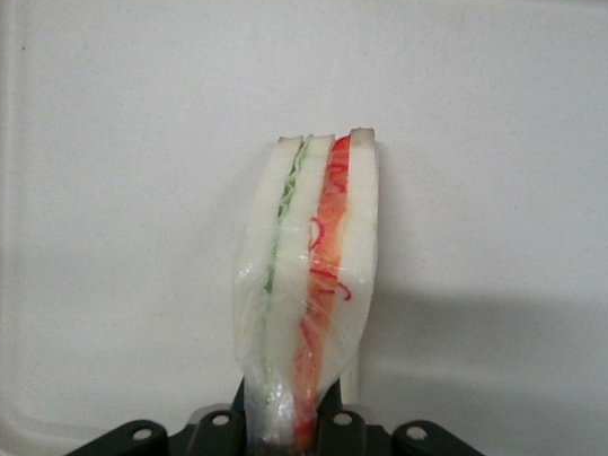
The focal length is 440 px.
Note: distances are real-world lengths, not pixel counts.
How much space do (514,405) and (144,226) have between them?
0.210 metres

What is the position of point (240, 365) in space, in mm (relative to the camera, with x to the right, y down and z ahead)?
(-18, 40, 127)

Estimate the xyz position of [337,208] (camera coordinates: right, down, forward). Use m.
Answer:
(0.012, -0.007, 0.155)

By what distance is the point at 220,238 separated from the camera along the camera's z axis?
225 mm

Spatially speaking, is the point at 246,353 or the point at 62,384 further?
the point at 62,384

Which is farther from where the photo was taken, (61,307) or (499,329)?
(61,307)

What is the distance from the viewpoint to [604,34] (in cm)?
20.0

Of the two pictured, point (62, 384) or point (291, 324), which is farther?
point (62, 384)

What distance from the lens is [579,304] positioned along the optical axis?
20.6cm

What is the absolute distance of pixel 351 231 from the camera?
0.147 metres

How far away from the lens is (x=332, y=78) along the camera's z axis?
215 millimetres

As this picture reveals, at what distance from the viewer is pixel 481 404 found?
21.3 centimetres

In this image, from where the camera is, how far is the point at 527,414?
211mm

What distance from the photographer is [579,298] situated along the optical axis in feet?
0.677

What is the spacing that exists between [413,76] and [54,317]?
0.223 m

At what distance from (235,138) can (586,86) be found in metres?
0.170

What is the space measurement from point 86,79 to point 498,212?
0.216 m

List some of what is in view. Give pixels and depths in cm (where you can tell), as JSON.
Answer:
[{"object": "white tray", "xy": [551, 194]}, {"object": "sandwich", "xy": [308, 296], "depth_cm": 13.2}]
